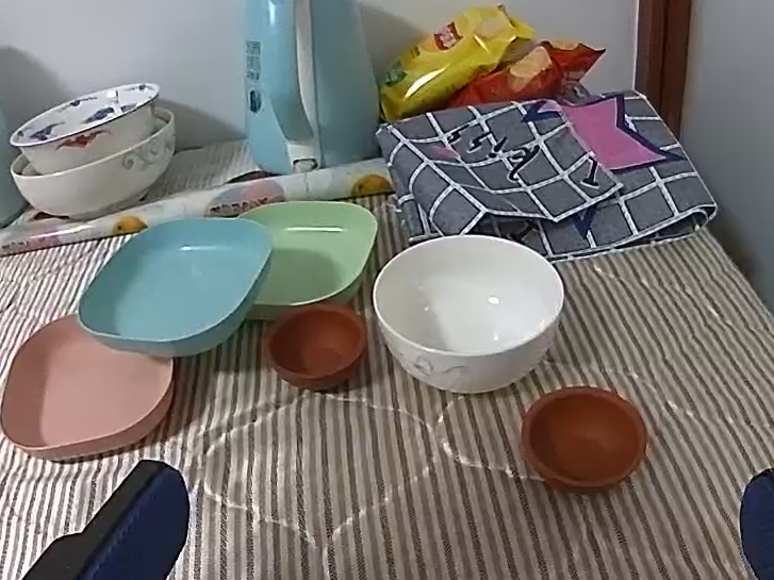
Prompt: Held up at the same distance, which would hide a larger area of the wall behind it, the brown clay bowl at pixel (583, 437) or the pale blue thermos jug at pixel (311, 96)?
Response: The pale blue thermos jug

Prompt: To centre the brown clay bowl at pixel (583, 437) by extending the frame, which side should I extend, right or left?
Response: Right

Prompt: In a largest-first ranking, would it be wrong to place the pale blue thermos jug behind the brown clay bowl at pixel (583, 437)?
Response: Yes

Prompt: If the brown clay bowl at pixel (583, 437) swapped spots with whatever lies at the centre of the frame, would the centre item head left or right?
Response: Right

